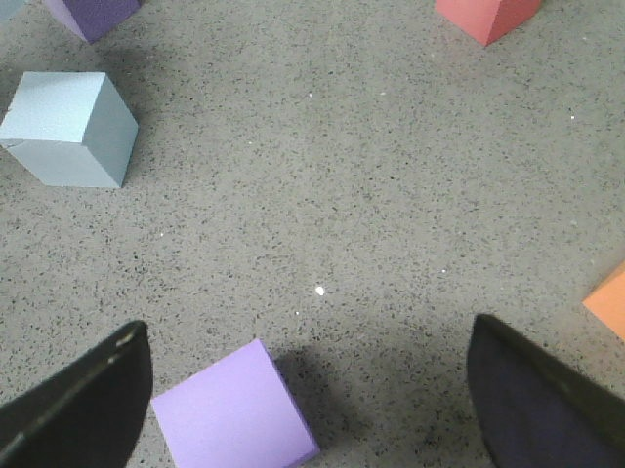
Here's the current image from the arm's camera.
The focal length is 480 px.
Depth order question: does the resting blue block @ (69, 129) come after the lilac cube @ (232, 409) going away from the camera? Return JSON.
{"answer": true}

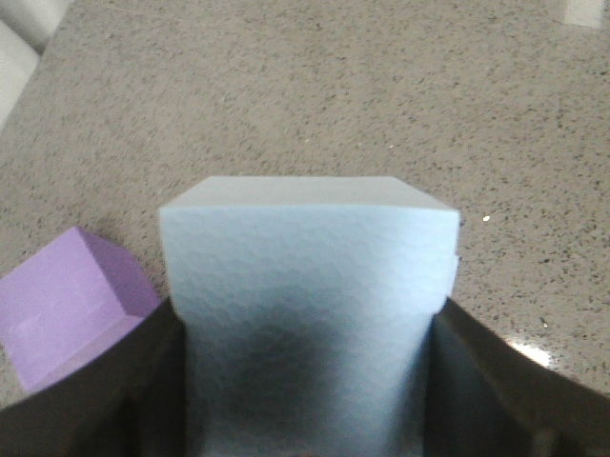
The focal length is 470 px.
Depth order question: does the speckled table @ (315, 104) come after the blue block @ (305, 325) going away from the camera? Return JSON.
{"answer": true}

